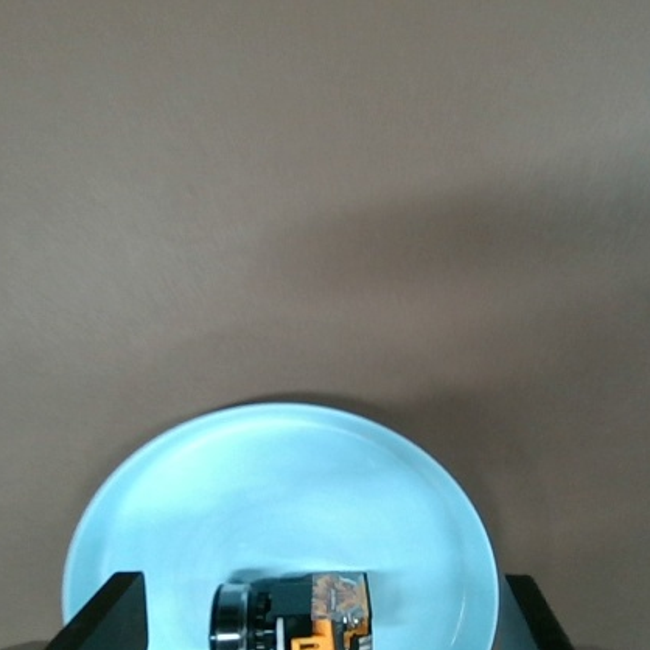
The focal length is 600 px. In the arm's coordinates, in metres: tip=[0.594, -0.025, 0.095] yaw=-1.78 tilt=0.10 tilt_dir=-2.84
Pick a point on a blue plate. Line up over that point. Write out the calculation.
Blue plate: pixel (254, 489)
Spot straight below the gripper: (326, 483)
Offset right in the image ≈ -0.030 m
Offset up in the image ≈ -0.001 m
Image right, in the arm's axes = (cos(yaw), sin(yaw)) = (cos(-1.78), sin(-1.78)) = (-0.208, -0.978)
Image up, in the arm's axes = (-sin(yaw), cos(yaw)) = (0.978, -0.208)
Move = offset right · image right + offset up · image up = -0.030 · (-0.208, -0.978) + (-0.001) · (0.978, -0.208) = (0.005, 0.030) m
New position = tip + move = (0.594, -0.025) + (0.005, 0.030) = (0.599, 0.005) m
Distance to move = √(0.005² + 0.030²) = 0.030 m
Lined up already (within 0.02 m)? 0.030 ≥ 0.02, so no
